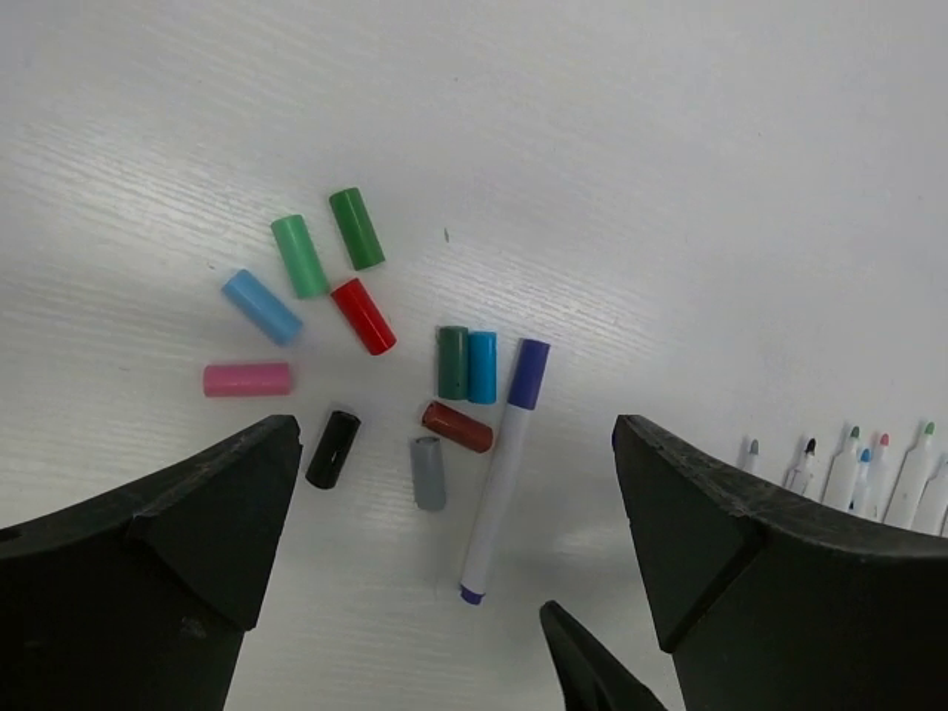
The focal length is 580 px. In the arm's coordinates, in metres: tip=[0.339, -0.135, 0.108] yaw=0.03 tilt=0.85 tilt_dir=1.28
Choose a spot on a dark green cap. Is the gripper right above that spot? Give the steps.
Dark green cap: at (347, 203)
Going straight down, the gripper lands at: (387, 381)
Error right in the picture ≈ -0.016 m
Error up in the picture ≈ 0.070 m
Picture right, in the arm's axes = (cos(yaw), sin(yaw)) = (cos(0.03), sin(0.03)) = (1.000, 0.030)
Picture up, in the arm's axes = (-sin(yaw), cos(yaw)) = (-0.030, 1.000)
Move = error right × picture right + error up × picture up = -0.016 × (1.000, 0.030) + 0.070 × (-0.030, 1.000) = (-0.018, 0.070) m
Goal = tip + move = (0.339, -0.135) + (-0.018, 0.070) = (0.321, -0.065) m
Length of the move = √((-0.018)² + 0.070²) = 0.072 m
Lined up (within 0.02 m)? 0.072 ≥ 0.02, so no
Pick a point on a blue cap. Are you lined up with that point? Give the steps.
Blue cap: at (248, 295)
Going straight down, the gripper lands at: (387, 381)
Error right in the picture ≈ -0.052 m
Error up in the picture ≈ 0.036 m
Picture right, in the arm's axes = (cos(yaw), sin(yaw)) = (cos(0.03), sin(0.03)) = (1.000, 0.030)
Picture up, in the arm's axes = (-sin(yaw), cos(yaw)) = (-0.030, 1.000)
Move = error right × picture right + error up × picture up = -0.052 × (1.000, 0.030) + 0.036 × (-0.030, 1.000) = (-0.053, 0.034) m
Goal = tip + move = (0.339, -0.135) + (-0.053, 0.034) = (0.286, -0.101) m
Length of the move = √((-0.053)² + 0.034²) = 0.063 m
Lined up (within 0.02 m)? 0.063 ≥ 0.02, so no
